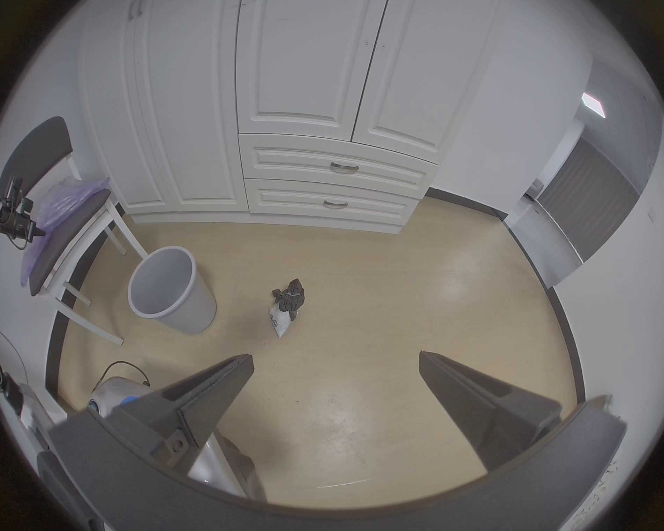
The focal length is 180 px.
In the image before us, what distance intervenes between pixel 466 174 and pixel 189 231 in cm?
202.0

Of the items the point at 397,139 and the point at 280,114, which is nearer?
the point at 280,114

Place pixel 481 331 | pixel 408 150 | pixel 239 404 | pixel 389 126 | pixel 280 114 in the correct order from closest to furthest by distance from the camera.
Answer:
pixel 239 404, pixel 280 114, pixel 389 126, pixel 408 150, pixel 481 331

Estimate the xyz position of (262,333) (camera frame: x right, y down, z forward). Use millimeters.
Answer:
(-243, 234, 579)

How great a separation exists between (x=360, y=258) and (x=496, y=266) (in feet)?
3.710

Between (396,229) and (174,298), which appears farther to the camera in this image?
(396,229)

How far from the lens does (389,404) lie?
0.503 metres

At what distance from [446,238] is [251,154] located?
1.235 meters

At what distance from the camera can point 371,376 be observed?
1.820 feet

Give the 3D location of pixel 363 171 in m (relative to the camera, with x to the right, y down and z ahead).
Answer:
(0.125, -0.376, 0.669)

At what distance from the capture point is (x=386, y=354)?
60.9 cm

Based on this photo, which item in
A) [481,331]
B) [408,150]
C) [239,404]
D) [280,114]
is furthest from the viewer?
[481,331]

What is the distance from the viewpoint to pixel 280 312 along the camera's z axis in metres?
0.563

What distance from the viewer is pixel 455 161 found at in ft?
3.715

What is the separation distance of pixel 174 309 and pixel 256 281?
1.150 ft

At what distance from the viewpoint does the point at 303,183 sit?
70.4 cm

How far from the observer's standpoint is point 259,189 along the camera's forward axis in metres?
0.701

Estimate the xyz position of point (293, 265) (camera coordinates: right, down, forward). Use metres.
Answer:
(-0.165, 0.000, 0.766)

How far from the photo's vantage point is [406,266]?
88.0 centimetres

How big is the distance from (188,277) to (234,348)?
295 millimetres

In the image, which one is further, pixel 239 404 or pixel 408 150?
pixel 408 150

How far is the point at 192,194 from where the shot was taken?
2.196 ft

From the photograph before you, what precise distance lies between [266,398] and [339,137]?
0.899 metres
